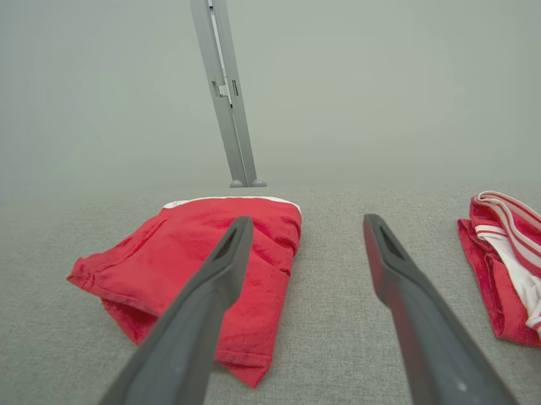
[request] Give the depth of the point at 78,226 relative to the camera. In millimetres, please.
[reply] ~420 millimetres.
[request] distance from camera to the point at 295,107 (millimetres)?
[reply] ~667 millimetres.
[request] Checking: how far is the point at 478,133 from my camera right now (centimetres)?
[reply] ~60.6 centimetres.
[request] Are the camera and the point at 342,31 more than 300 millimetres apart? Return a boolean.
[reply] True
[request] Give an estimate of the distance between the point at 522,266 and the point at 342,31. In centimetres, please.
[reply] ~54.9 centimetres.
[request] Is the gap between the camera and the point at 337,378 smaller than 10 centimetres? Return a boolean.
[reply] False
